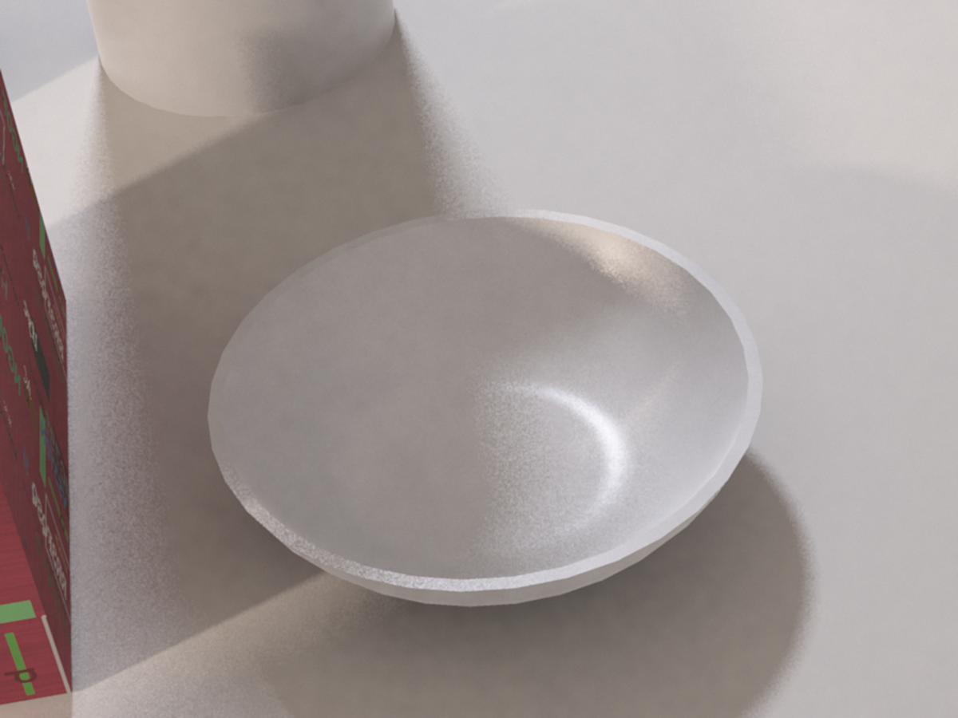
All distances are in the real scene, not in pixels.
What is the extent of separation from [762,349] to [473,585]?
0.121 meters

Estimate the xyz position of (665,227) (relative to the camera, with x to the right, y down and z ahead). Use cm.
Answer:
(4.8, -3.4, 51.8)

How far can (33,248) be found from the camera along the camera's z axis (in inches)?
18.59

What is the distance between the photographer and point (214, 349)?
497mm

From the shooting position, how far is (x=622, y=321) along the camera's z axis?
1.543 feet

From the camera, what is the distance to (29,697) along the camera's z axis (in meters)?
0.419

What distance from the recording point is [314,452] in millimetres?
455

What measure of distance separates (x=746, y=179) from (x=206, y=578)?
183mm

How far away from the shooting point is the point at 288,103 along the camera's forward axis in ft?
1.869

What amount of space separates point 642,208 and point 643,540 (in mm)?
147

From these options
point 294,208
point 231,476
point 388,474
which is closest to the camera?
point 231,476

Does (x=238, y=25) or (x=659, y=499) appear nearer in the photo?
(x=659, y=499)

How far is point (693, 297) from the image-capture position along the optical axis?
1.497 feet

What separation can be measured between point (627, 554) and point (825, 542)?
6.0cm

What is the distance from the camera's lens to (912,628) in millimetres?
416

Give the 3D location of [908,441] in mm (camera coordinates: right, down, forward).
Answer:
(97, 19, 455)

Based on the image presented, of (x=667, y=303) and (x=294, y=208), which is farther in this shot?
(x=294, y=208)

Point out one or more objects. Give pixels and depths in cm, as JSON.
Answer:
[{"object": "bowl", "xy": [485, 404], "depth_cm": 46.9}]
